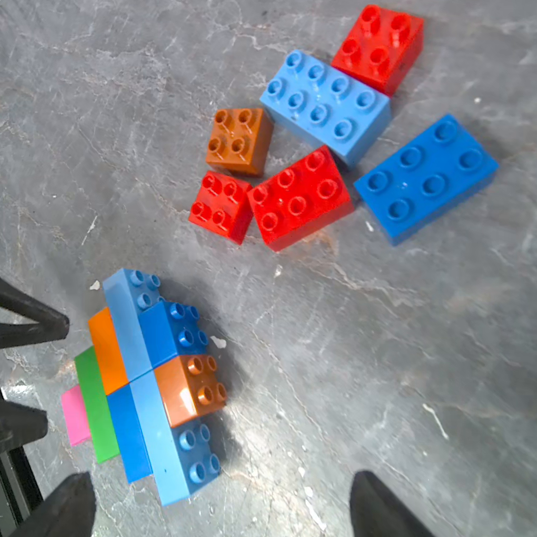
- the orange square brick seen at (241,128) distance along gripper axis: 163 mm
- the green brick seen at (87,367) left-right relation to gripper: left
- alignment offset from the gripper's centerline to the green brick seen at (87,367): 86 mm to the left and 55 mm down
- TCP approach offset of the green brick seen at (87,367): 118 mm
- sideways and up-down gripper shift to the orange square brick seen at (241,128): 11 mm to the right and 74 mm up
